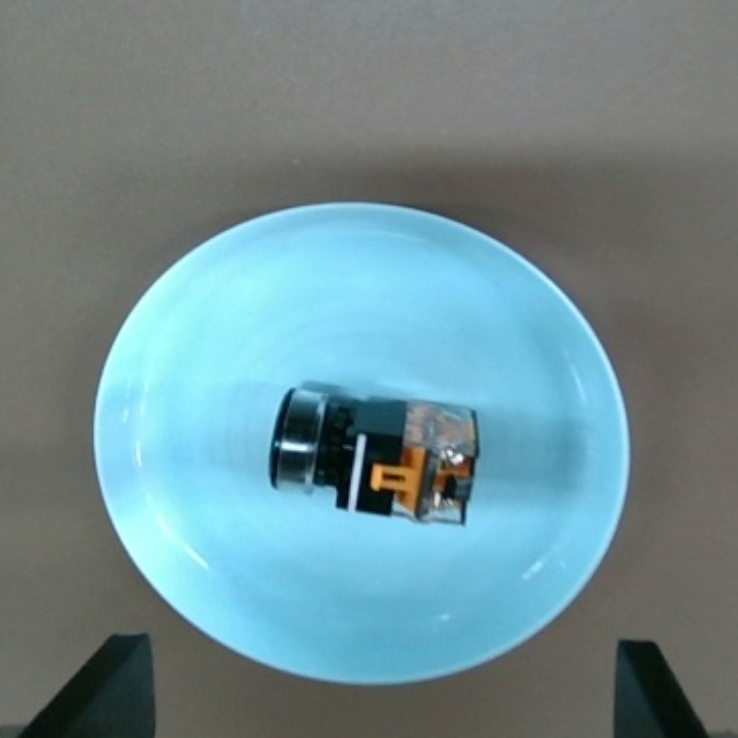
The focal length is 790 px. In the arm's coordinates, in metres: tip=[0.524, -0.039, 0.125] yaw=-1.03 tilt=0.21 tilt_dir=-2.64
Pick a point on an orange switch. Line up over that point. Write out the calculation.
Orange switch: pixel (380, 457)
Going straight down, the gripper lands at: (408, 463)
Error right in the picture: about -0.009 m
Error up in the picture: about 0.002 m
Picture right, in the arm's axes = (cos(yaw), sin(yaw)) = (cos(-1.03), sin(-1.03)) = (0.515, -0.857)
Picture up, in the arm's axes = (-sin(yaw), cos(yaw)) = (0.857, 0.515)
Move = error right * picture right + error up * picture up = -0.009 * (0.515, -0.857) + 0.002 * (0.857, 0.515) = (-0.003, 0.009) m
Goal = tip + move = (0.524, -0.039) + (-0.003, 0.009) = (0.521, -0.030) m
Length of the move = sqrt((-0.003)^2 + 0.009^2) = 0.009 m
Already lined up (within 0.02 m)? 0.009 < 0.02, so yes
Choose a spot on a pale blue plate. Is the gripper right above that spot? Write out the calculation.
Pale blue plate: pixel (217, 392)
Going straight down, the gripper lands at: (408, 463)
Error right in the picture: about -0.069 m
Error up in the picture: about 0.013 m
Picture right, in the arm's axes = (cos(yaw), sin(yaw)) = (cos(-1.03), sin(-1.03)) = (0.515, -0.857)
Picture up, in the arm's axes = (-sin(yaw), cos(yaw)) = (0.857, 0.515)
Move = error right * picture right + error up * picture up = -0.069 * (0.515, -0.857) + 0.013 * (0.857, 0.515) = (-0.024, 0.066) m
Goal = tip + move = (0.524, -0.039) + (-0.024, 0.066) = (0.500, 0.027) m
Length of the move = sqrt((-0.024)^2 + 0.066^2) = 0.070 m
Lined up (within 0.02 m)? 0.070 >= 0.02, so no
